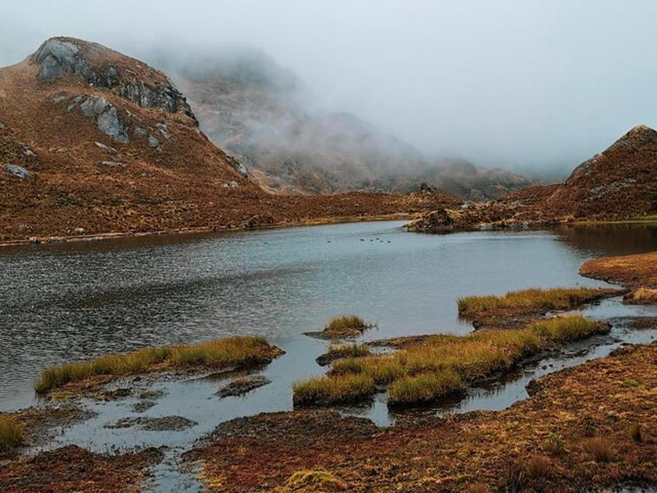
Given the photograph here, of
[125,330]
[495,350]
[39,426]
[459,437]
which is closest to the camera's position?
[459,437]

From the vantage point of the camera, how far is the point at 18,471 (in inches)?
785

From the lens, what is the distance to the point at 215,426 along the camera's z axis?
24317 millimetres

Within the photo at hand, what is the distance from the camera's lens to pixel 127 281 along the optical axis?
69649 millimetres

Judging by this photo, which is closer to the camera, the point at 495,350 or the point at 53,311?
the point at 495,350

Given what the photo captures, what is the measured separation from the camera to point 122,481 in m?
18.7

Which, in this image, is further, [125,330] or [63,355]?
[125,330]

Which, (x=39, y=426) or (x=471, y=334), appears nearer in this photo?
(x=39, y=426)

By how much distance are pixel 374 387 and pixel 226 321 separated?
22454 millimetres

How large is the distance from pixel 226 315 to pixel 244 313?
1598 mm

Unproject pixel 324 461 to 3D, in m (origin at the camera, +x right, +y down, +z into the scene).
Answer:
(-0.15, 7.51, 19.28)

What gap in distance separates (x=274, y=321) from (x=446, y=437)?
90.5 ft

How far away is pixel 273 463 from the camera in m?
19.5

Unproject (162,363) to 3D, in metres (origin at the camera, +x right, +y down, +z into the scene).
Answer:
(-10.42, 7.39, 34.80)

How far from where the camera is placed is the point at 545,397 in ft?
78.6

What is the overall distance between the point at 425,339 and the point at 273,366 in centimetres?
1030

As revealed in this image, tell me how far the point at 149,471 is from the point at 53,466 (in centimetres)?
371

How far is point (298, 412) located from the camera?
992 inches

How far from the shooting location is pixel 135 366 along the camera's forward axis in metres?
34.3

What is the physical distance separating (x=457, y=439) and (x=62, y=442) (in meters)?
16.3

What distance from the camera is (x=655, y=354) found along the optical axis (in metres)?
28.6

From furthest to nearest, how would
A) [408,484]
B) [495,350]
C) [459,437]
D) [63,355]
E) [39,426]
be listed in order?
[63,355] > [495,350] > [39,426] > [459,437] > [408,484]

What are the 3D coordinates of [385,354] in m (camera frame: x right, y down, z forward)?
(3.49, 6.55, 33.52)
